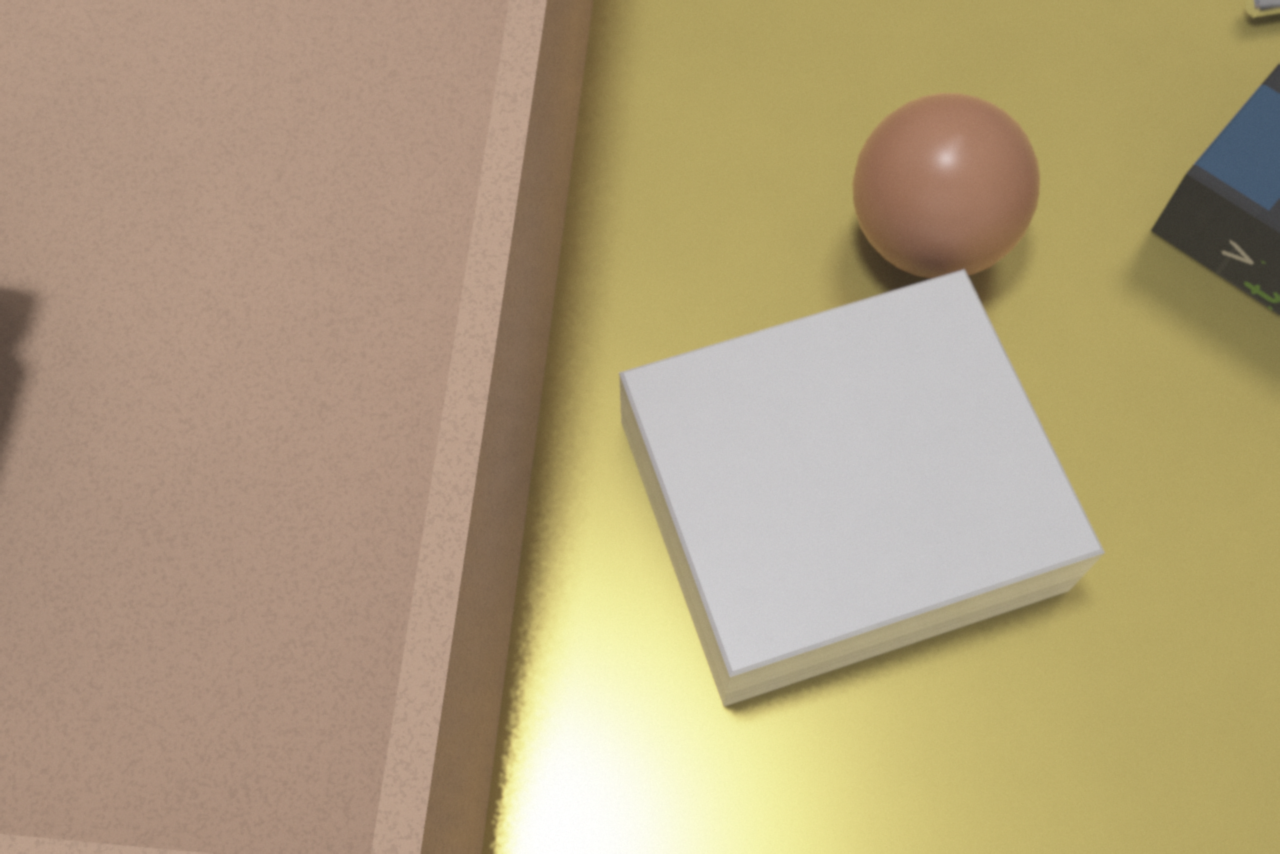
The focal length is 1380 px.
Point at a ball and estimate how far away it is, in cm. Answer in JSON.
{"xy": [946, 185], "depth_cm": 30.3}
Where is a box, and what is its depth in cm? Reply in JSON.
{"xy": [851, 484], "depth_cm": 28.7}
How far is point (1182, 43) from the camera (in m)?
0.367
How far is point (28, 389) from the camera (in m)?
0.324
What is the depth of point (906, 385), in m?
0.296
